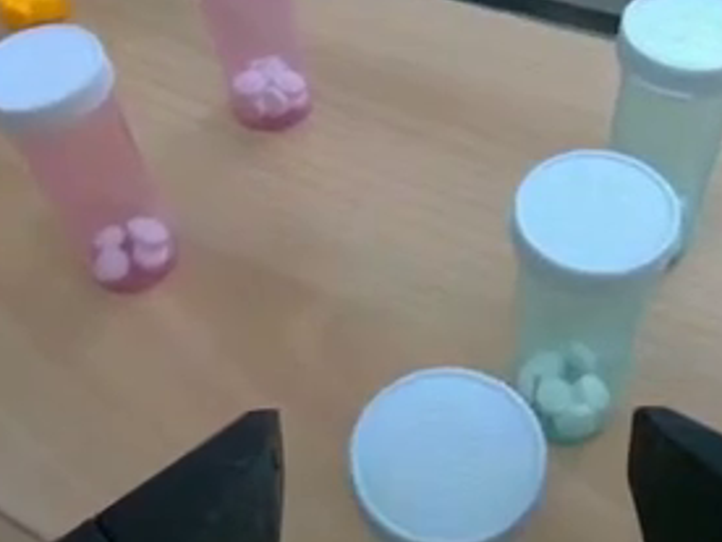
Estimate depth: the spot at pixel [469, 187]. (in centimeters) 22.0 cm
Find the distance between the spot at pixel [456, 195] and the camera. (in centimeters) 21.9 cm
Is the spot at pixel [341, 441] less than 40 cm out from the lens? yes
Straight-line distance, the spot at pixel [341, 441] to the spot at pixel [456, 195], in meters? 0.074 m
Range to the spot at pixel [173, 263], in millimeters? 215 mm
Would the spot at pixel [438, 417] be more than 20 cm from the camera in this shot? no
